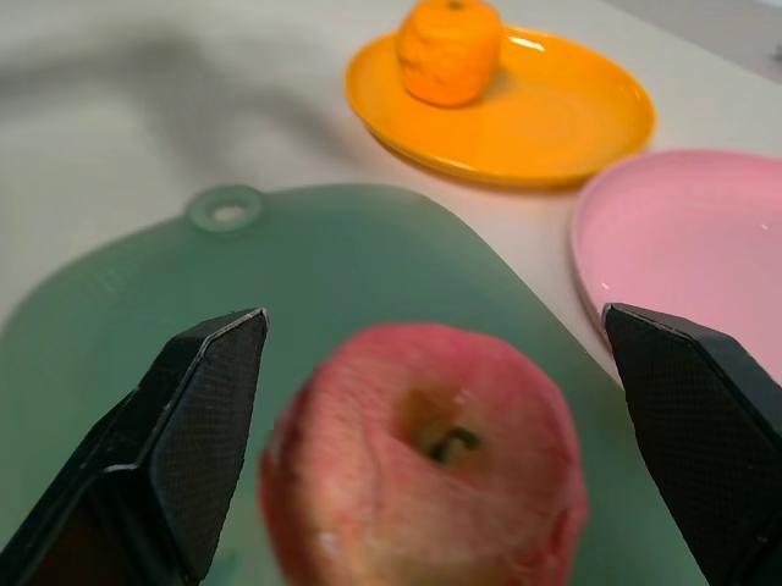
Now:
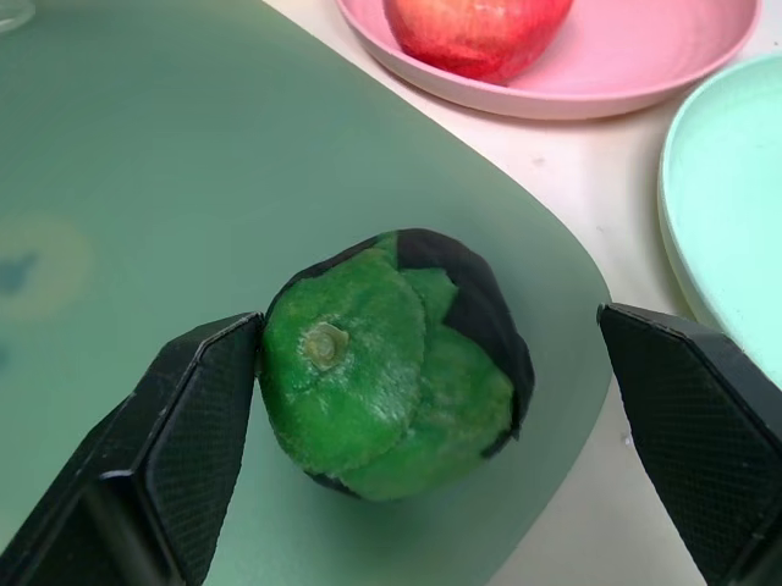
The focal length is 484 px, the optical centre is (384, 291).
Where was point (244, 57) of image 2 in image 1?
[458, 300]
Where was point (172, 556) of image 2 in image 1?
on the gripper
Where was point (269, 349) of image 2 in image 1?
moved
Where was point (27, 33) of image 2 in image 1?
[244, 226]
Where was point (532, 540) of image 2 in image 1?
out of view
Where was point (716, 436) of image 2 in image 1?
on the gripper
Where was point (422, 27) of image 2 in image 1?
hidden
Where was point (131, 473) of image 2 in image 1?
on the gripper
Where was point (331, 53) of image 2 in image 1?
[551, 314]
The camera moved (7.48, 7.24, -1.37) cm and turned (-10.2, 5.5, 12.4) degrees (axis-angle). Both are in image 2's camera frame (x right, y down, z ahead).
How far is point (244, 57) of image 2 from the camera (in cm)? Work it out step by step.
Match in image 1: (458, 300)
Lens distortion: small
Without the rotation = (458, 300) rotated by (10.2, -5.5, -12.4) degrees = (403, 203)
Disparity in x = 403 - 244 = 159 px
Pixels from centre = 403 - 384 = 19 px
Depth = (focal length * move right - pixels from centre * move ahead) / disparity = (484 * 7.48 - 19 * (-1.37)) / 159 = (3620.32 - (-26.03)) / 159 = 3646.35 / 159 = 22.9 cm
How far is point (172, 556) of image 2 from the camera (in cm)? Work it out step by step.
Match in image 1: it moves with the camera, so can't triangulate
Estimated depth ~ 6.2 cm
